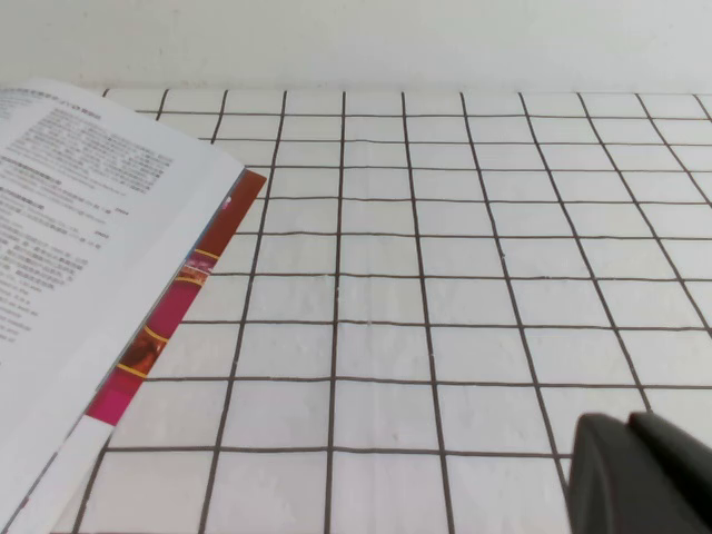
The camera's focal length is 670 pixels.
The distance from the camera to point (180, 305) is fourteen inches.
Point (294, 38) sits deeper in the scene than point (43, 473), by ten inches.
The image puts point (612, 19) at a depth of twenty-one inches.
Point (128, 414) has a depth from the camera of twelve inches.
Looking at point (663, 59) and point (178, 421), the camera sits closer to point (178, 421).
The real-world distance between point (178, 421) and point (294, 38) is approximately thirteen inches.
Taking depth into account, point (663, 59) and point (128, 414) are nineteen inches apart.
